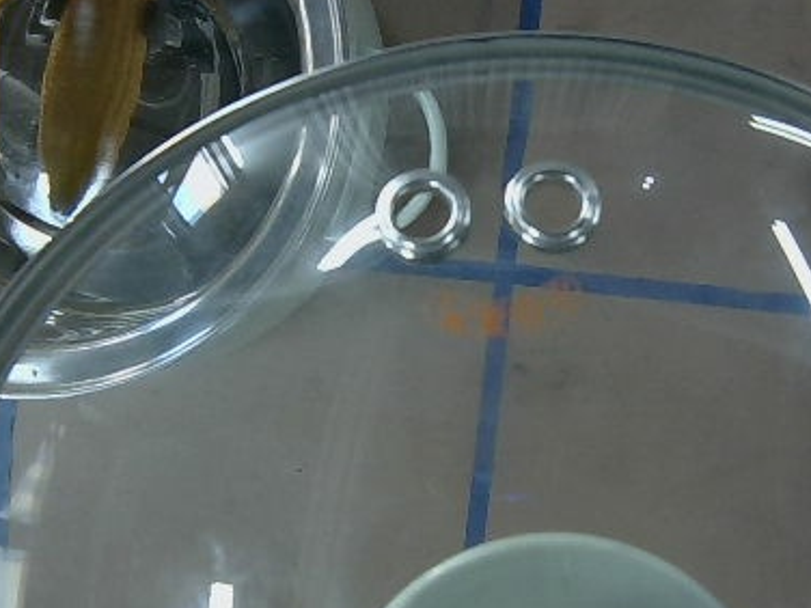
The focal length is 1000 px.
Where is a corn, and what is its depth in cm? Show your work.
Location: (93, 76)
Edges: (44, 73), (136, 96)
Apparent span = sqrt((136 - 44)^2 + (96 - 73)^2) = 95 px
Actual span ≈ 3.9 cm
Depth = focal length * actual span / apparent span = 1000 * 3.9 / 95 = 41.1 cm
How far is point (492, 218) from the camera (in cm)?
24.6
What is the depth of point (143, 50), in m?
0.434
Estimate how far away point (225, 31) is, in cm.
42.9
